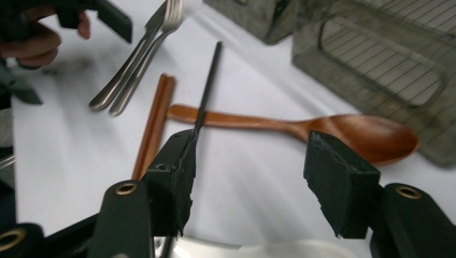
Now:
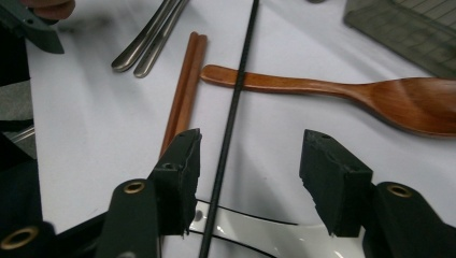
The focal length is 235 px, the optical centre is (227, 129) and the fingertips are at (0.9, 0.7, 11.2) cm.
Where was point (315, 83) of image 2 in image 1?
[264, 120]
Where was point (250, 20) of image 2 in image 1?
[213, 61]
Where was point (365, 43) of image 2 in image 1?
[308, 82]
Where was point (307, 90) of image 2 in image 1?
[257, 126]
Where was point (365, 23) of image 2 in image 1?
[307, 65]
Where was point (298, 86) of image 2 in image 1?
[250, 122]
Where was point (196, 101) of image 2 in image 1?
[163, 137]
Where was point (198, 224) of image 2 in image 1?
[157, 251]
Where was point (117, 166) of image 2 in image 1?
[90, 200]
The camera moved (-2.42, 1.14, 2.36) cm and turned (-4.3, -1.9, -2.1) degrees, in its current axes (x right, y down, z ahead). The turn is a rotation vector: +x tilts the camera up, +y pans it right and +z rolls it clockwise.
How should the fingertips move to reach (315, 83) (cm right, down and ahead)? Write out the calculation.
Match in image 1: (264, 120)
Lens distortion: small
With the camera's turn undone = (264, 120) rotated by (4.3, 1.9, 2.1) degrees = (273, 104)
Shift in x = 273 − 315 = -42 px
Pixels from centre = 273 − 227 = 46 px
Depth = (focal length × move right − pixels from centre × move ahead) ÷ shift = (235 × (-2.42) − 46 × 2.36) ÷ (-42) = (-568.7 − 108.56) ÷ (-42) = -677.26 ÷ (-42) = 16.1 cm
Right of the camera = (x − centre x) × depth ÷ focal length = (315 − 227) × 16.1 ÷ 235 = 6.0 cm
Down from the camera = (y − centre y) × depth ÷ focal length = (83 − 129) × 16.1 ÷ 235 = -3.2 cm
Offset = (right, down, depth) − fingertips = (6.0, -3.2, 16.1) − (0.9, 0.7, 11.2) = (5.1, -3.9, 4.9) cm
Is that point where the fingertips would close? no
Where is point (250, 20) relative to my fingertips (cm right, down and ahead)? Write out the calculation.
Match in image 1: (213, 61)
Lens distortion: small
With the camera's turn undone = (213, 61) rotated by (4.3, 1.9, 2.1) degrees = (223, 41)
Shift in x = 223 − 250 = -27 px
Pixels from centre = 223 − 227 = -4 px
Depth = (focal length × move right − pixels from centre × move ahead) ÷ shift = (235 × (-2.42) − (-4) × 2.36) ÷ (-27) = (-568.7 − (-9.44)) ÷ (-27) = -559.26 ÷ (-27) = 20.7 cm
Right of the camera = (x − centre x) × depth ÷ focal length = (250 − 227) × 20.7 ÷ 235 = 2.0 cm
Down from the camera = (y − centre y) × depth ÷ focal length = (20 − 129) × 20.7 ÷ 235 = -9.6 cm
Offset = (right, down, depth) − fingertips = (2.0, -9.6, 20.7) − (0.9, 0.7, 11.2) = (1.1, -10.3, 9.5) cm
Is that point where the fingertips would close? no
